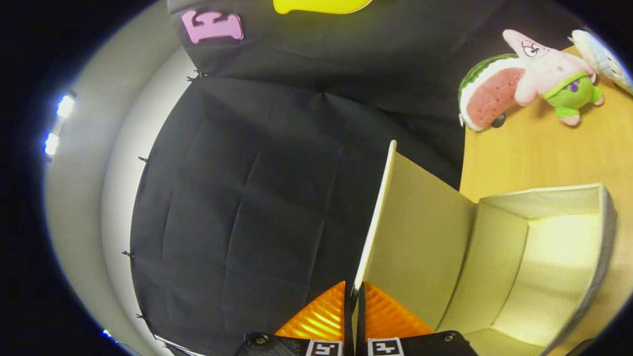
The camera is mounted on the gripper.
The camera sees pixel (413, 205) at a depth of 0.174 m.
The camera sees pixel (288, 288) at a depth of 0.749 m.
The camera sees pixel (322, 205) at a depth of 0.824 m.
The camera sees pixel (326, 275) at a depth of 0.761 m.
